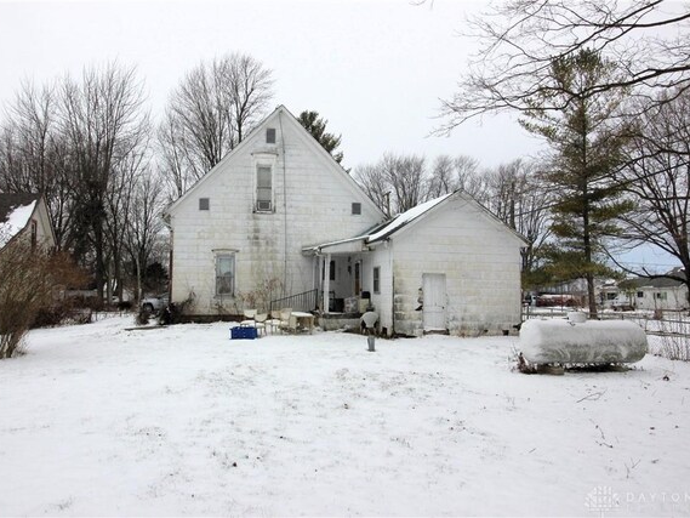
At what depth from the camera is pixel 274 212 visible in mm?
20064

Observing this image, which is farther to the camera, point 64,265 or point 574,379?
point 64,265

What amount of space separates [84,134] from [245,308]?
83.3ft

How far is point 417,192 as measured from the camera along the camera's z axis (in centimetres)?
5514

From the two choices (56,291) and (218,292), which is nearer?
(56,291)

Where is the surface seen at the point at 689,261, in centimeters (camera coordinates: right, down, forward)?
(2156, 15, 3113)

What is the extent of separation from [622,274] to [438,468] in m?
22.0

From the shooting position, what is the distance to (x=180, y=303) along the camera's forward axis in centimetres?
1918

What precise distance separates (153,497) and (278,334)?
39.0 feet

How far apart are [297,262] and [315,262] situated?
0.76 metres

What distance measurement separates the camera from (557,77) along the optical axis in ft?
20.7

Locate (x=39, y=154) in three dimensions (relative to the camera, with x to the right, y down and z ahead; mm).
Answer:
(-23542, -8032, 36799)

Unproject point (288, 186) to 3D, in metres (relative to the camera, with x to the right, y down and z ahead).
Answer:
(-2.39, -3.04, 20.24)

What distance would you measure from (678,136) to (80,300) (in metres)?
26.6

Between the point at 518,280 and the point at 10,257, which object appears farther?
the point at 518,280

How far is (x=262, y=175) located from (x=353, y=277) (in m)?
5.69

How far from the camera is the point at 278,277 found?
19975 mm

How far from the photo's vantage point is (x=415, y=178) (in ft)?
181

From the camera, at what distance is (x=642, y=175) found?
23.0 feet

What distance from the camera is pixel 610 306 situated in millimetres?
48338

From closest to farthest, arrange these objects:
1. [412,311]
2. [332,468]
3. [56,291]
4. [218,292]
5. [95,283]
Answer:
[332,468], [56,291], [412,311], [218,292], [95,283]

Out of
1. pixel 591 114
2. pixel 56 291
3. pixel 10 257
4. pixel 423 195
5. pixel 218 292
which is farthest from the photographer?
pixel 423 195

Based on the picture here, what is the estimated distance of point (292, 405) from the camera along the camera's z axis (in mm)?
7242
